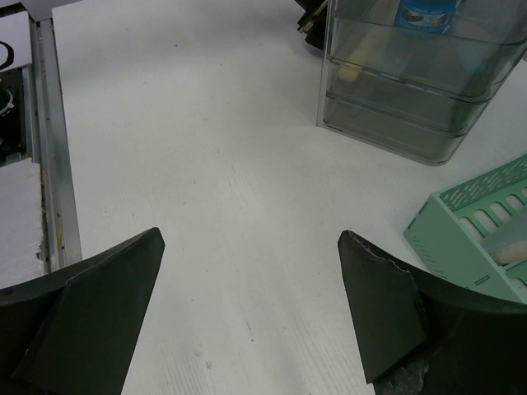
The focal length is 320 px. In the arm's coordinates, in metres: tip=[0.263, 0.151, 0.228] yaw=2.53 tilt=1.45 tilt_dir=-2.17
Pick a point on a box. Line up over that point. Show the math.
Box: pixel (412, 90)
Where the gripper would land: (265, 328)
Offset right in the image ≈ 0.161 m
Offset up in the image ≈ 0.223 m
Image right, in the arm's axes = (cos(yaw), sin(yaw)) = (cos(2.53), sin(2.53)) = (-0.819, 0.574)
Image up, in the arm's axes = (-sin(yaw), cos(yaw)) = (-0.574, -0.819)
Move = offset right * image right + offset up * image up = 0.161 * (-0.819, 0.574) + 0.223 * (-0.574, -0.819) = (-0.260, -0.090) m
Target = tip + move = (0.263, 0.151) + (-0.260, -0.090) = (0.003, 0.061) m
Length of the move = sqrt((-0.260)^2 + (-0.090)^2) = 0.275 m
Lined up to begin with (within 0.02 m)? 0.275 >= 0.02, so no
